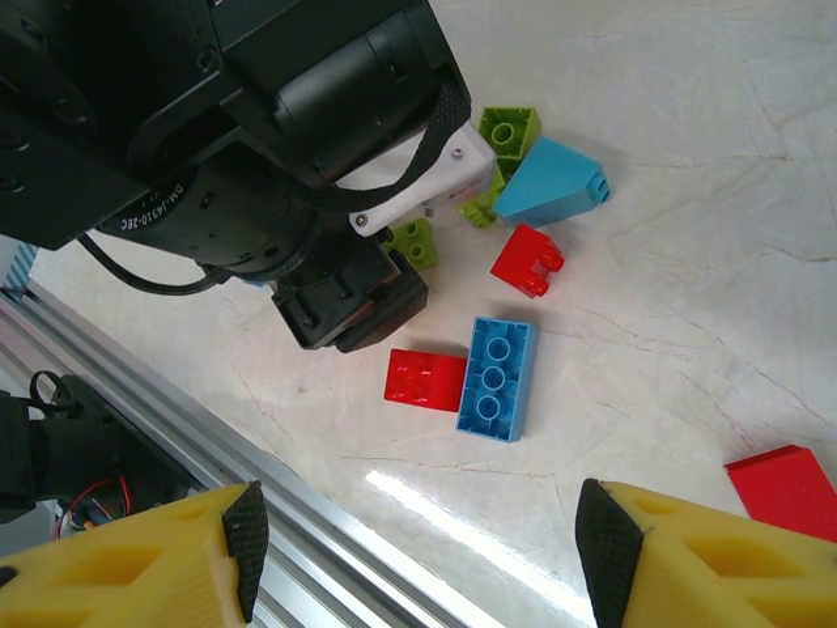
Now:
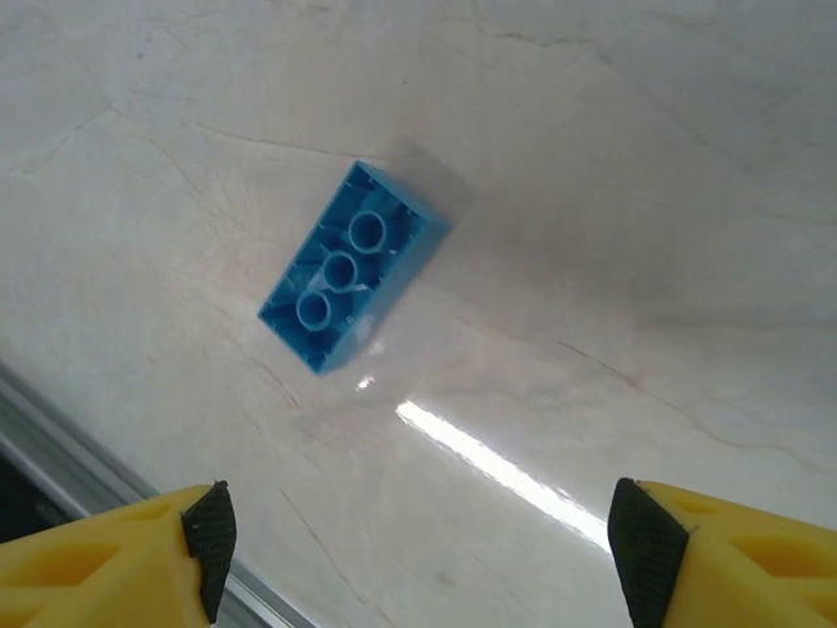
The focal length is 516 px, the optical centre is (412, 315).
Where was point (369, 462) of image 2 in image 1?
[271, 336]
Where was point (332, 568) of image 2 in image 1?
[251, 400]
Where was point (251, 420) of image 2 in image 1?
[220, 329]
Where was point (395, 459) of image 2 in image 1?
[282, 332]
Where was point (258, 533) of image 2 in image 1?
[218, 391]
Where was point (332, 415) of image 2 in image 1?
[256, 316]
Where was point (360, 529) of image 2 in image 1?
[265, 373]
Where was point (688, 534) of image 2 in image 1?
on the gripper
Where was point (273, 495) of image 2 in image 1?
[227, 367]
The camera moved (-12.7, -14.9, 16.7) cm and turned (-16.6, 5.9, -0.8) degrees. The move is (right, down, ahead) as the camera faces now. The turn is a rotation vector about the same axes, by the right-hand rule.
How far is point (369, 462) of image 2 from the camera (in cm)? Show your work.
In image 1: (271, 336)
Lens distortion: small
Without the rotation = (271, 336) rotated by (16.6, -5.9, 0.8) degrees = (207, 179)
Disparity in y = 179 - 462 = -283 px
Pixels from centre = 179 - 315 = -136 px
Depth = (focal length · move down - pixels from centre · move ahead) / disparity = (516 · (-14.9) - (-136) · 16.7) / (-283) = (-7688.4 - (-2271.2)) / (-283) = -5417.2 / (-283) = 19.1 cm
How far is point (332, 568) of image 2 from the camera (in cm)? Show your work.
In image 1: (251, 400)
Lens distortion: small
Without the rotation = (251, 400) rotated by (16.6, -5.9, 0.8) degrees = (191, 247)
Disparity in y = 247 - 568 = -321 px
Pixels from centre = 247 - 315 = -68 px
Depth = (focal length · move down - pixels from centre · move ahead) / disparity = (516 · (-14.9) - (-68) · 16.7) / (-321) = (-7688.4 - (-1135.6)) / (-321) = -6552.8 / (-321) = 20.4 cm
